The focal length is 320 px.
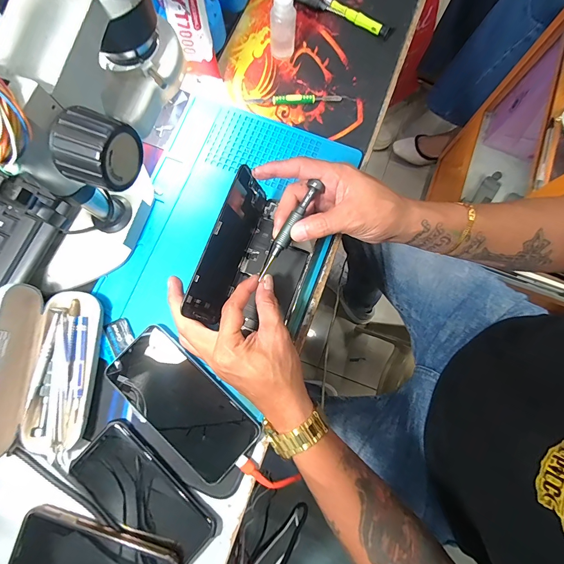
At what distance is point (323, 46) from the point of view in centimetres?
42.8

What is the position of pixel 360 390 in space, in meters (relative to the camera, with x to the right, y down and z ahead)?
(0.252, 0.348, 1.036)

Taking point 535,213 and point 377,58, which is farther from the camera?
point 377,58

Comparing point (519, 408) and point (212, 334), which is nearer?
point (212, 334)

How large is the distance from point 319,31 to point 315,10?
0.029 m

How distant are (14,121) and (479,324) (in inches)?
22.92

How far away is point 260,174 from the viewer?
303 millimetres

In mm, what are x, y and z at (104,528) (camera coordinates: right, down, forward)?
(-173, 241, 315)

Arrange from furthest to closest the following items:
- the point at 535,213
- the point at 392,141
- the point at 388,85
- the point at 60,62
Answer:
the point at 392,141 → the point at 388,85 → the point at 535,213 → the point at 60,62

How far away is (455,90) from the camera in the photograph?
0.894 metres

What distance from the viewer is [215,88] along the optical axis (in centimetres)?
41.5

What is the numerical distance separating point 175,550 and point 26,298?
29.1cm

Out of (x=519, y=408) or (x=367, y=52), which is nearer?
(x=519, y=408)

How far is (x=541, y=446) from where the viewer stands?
359 mm

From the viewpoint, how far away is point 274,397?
28.7cm

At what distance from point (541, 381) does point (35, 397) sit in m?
0.558

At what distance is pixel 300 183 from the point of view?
0.318 metres

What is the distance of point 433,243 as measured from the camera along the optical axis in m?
0.340

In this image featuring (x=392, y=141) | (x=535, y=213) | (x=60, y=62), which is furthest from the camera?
(x=392, y=141)

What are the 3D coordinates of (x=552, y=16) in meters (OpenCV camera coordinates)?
(0.550, -0.539, 0.654)

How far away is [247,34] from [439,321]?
51.3 cm

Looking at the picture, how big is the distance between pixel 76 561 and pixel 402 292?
0.558 meters

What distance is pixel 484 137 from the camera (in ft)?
2.744
